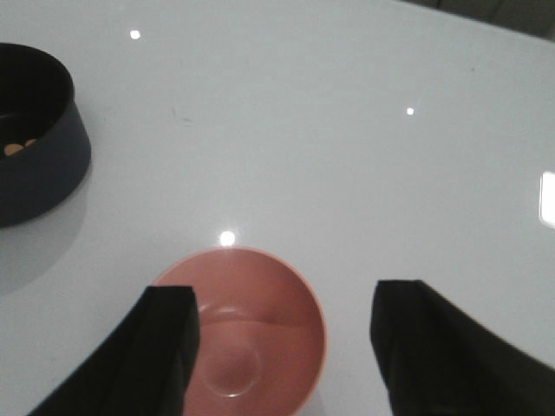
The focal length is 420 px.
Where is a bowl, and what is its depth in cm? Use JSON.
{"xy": [45, 146], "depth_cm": 36.2}
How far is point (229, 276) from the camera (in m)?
0.328
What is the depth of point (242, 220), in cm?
42.3
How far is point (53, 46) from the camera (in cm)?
58.2
